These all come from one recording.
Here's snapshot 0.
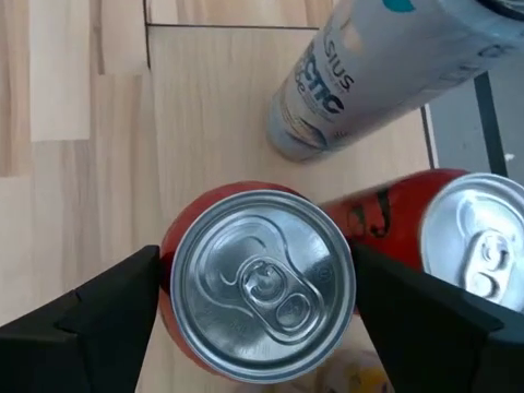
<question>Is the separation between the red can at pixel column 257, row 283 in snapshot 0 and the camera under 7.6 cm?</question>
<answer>No.</answer>
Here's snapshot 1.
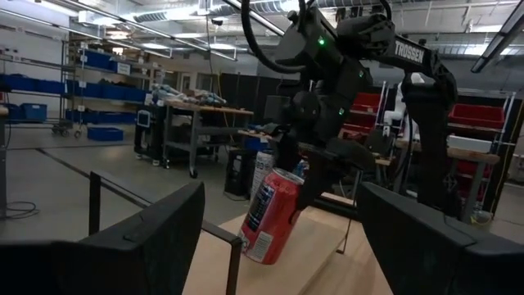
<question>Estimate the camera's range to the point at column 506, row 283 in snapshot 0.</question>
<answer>About 12.5 cm from the camera.</answer>
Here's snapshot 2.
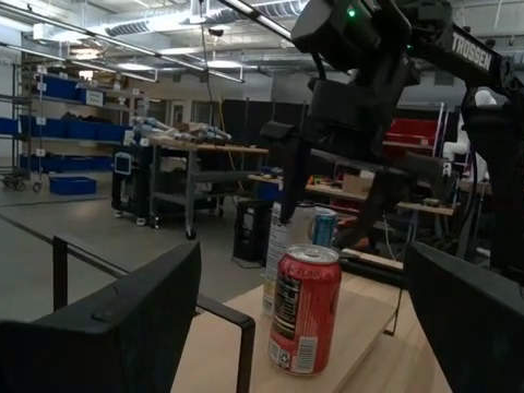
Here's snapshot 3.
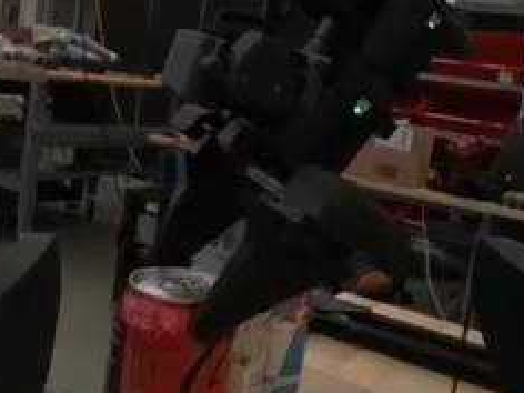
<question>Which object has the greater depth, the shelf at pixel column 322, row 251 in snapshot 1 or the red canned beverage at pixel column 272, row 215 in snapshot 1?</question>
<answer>The shelf is the farther one.</answer>
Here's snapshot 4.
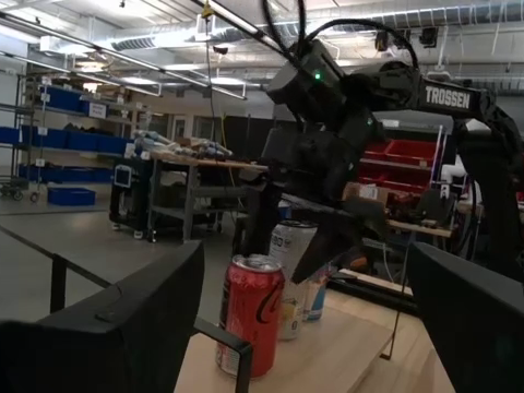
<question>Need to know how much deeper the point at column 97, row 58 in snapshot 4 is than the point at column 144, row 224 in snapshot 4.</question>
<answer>122.1 cm, approximately.</answer>
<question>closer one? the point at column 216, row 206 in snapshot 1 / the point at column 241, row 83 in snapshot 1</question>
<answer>The point at column 216, row 206 in snapshot 1 is closer.</answer>
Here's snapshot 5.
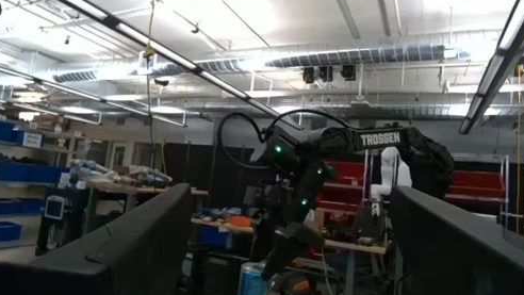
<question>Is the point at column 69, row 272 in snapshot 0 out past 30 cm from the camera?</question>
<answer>No.</answer>
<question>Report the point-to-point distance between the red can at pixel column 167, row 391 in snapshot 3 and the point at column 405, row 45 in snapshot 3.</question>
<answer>Approximately 20.7 cm.</answer>
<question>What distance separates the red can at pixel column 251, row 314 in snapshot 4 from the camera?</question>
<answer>35.8 cm or so.</answer>
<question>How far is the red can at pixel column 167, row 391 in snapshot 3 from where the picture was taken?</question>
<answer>Looks like 36.3 cm.</answer>
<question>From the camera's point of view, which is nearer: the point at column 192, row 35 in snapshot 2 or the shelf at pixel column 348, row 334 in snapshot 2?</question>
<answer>The shelf at pixel column 348, row 334 in snapshot 2 is nearer.</answer>
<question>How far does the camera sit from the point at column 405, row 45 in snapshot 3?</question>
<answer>The point at column 405, row 45 in snapshot 3 sits about 35.0 cm away.</answer>
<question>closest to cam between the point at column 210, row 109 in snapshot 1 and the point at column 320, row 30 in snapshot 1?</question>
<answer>The nearer one is the point at column 320, row 30 in snapshot 1.</answer>
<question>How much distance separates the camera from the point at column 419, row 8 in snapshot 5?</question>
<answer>About 315.4 cm from the camera.</answer>
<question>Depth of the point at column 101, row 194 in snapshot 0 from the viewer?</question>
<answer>Around 24.8 cm.</answer>
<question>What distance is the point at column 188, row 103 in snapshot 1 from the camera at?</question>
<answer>Looks like 366.0 cm.</answer>
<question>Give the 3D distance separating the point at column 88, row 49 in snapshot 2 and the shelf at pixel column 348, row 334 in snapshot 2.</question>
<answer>576.8 cm or so.</answer>
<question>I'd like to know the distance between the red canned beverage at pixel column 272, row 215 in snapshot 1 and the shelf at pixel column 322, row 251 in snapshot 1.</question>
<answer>It comes to 18.0 cm.</answer>
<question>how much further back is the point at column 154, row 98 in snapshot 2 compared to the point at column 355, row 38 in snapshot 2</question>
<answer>Something like 479.1 cm.</answer>
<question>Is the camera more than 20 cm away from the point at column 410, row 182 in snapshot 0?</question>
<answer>No.</answer>
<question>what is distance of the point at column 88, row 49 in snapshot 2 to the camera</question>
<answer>Around 510.2 cm.</answer>
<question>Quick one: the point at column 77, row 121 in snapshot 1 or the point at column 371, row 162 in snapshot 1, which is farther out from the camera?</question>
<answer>The point at column 77, row 121 in snapshot 1 is farther.</answer>
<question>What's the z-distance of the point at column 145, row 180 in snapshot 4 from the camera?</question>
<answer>It's about 394.7 cm away.</answer>
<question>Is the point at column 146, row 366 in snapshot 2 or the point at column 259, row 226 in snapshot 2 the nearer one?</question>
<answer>That would be the point at column 146, row 366 in snapshot 2.</answer>
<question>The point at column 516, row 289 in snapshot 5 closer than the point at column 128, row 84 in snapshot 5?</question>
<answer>Yes.</answer>
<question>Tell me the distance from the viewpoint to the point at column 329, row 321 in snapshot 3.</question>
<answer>I'd estimate 85.3 cm.</answer>
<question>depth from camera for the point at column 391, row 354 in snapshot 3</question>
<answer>The camera is 81.6 cm from the point at column 391, row 354 in snapshot 3.</answer>
